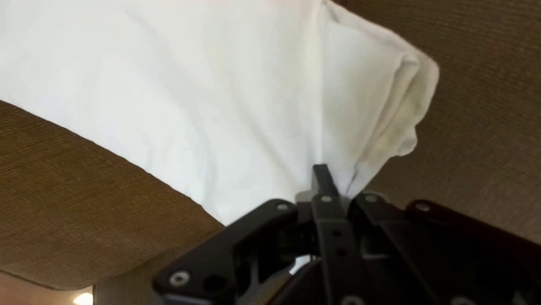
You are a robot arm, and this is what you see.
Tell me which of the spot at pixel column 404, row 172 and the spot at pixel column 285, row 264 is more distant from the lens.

spot at pixel column 404, row 172

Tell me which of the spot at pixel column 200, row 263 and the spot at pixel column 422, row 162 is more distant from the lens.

spot at pixel column 422, row 162

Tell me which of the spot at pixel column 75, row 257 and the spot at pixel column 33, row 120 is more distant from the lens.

spot at pixel column 75, row 257

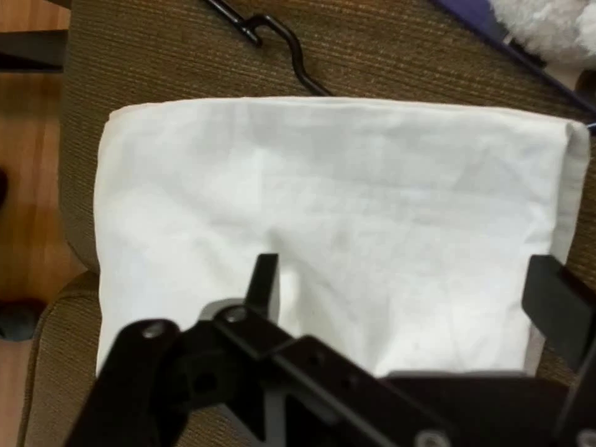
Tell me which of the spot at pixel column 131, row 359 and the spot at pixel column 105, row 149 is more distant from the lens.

spot at pixel column 105, row 149

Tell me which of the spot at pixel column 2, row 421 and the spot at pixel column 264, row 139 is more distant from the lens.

spot at pixel column 2, row 421

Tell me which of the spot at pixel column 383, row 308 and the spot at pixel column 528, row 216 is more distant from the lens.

spot at pixel column 383, row 308

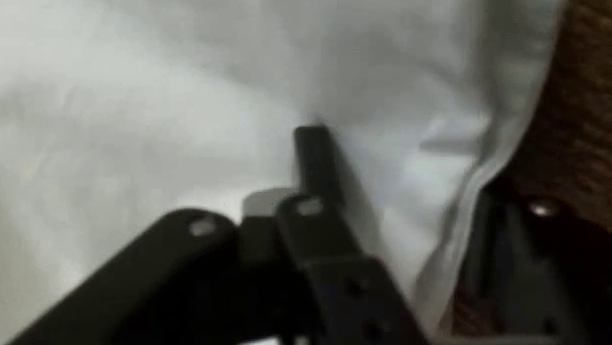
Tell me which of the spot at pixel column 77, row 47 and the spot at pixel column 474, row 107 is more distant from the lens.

spot at pixel column 77, row 47

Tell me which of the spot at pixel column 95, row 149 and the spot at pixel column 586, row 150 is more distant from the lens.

spot at pixel column 95, row 149

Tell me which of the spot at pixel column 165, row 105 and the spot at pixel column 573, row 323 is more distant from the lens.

spot at pixel column 165, row 105

